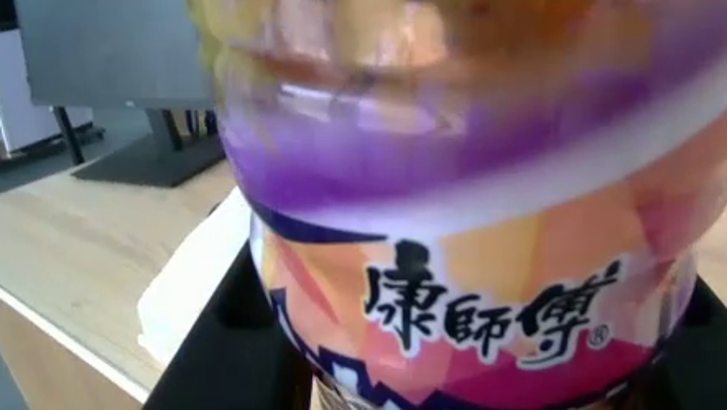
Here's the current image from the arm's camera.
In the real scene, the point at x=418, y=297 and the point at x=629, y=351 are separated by 3.2 cm, point to point.
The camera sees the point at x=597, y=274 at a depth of 6.2 cm.
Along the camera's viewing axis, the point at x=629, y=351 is 7.2 cm out.
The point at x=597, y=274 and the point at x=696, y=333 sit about 3.1 cm from each other.
